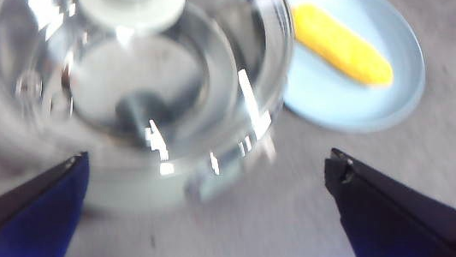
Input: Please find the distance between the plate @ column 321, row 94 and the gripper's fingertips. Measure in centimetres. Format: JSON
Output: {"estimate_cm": 32.4}
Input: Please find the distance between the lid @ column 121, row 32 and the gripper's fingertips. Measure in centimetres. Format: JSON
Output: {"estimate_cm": 15.0}
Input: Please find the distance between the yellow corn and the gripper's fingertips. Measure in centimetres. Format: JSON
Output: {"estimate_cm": 33.5}
